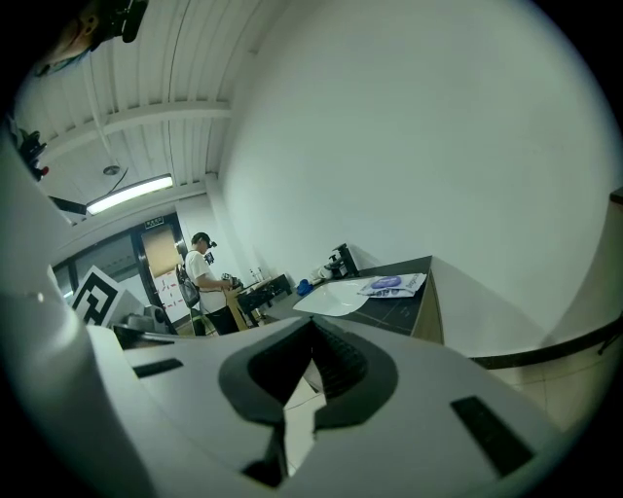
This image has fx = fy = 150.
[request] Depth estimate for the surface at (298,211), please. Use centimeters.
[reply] 105 cm.
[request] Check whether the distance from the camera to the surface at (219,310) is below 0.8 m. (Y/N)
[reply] N.
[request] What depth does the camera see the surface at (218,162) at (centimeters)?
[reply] 228 cm.
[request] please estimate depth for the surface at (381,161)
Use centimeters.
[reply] 55 cm.
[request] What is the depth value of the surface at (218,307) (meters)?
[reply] 1.38 m.
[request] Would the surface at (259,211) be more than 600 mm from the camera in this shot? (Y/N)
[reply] Y.
